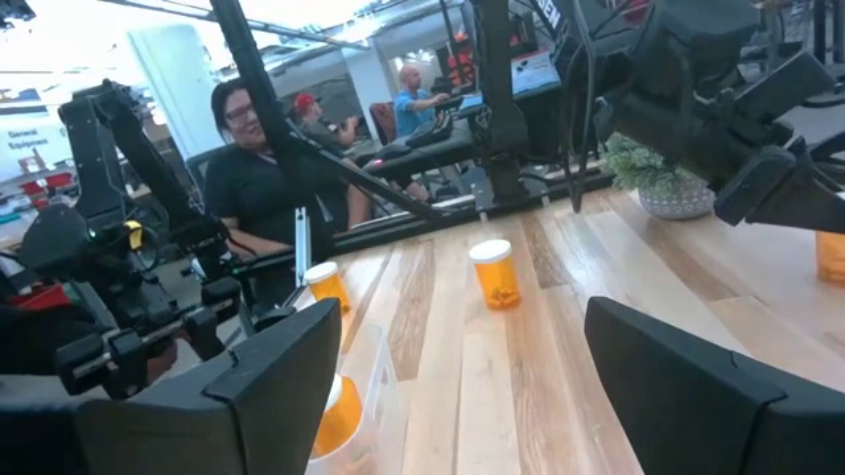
the spiky green plant forward separation from fingertips along the gripper's pointing direction - 37.8 centimeters.
the white cap seen at [491, 251] side-to-side offset from the gripper axis - Right: 5.9 centimeters.
fingertip-to-spiky green plant lateral offset - Right: 23.3 centimeters.
